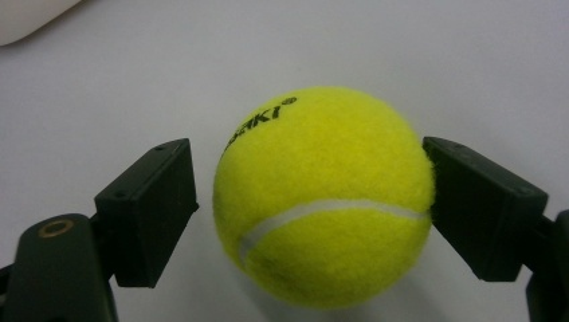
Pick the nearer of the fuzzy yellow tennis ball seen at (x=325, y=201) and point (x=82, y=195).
the fuzzy yellow tennis ball seen at (x=325, y=201)
